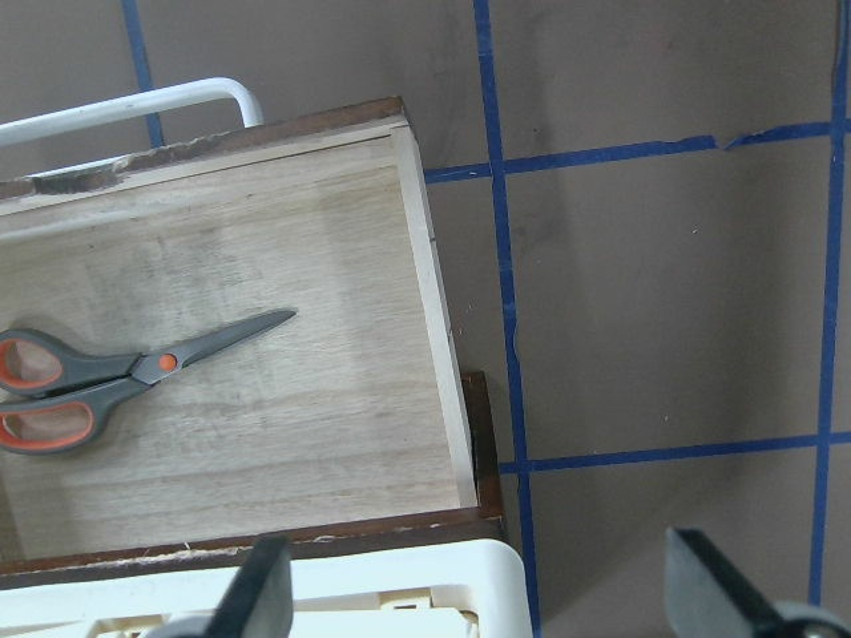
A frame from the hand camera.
Query: Distance of the scissors from the gripper fingertips?
Result: 304 millimetres
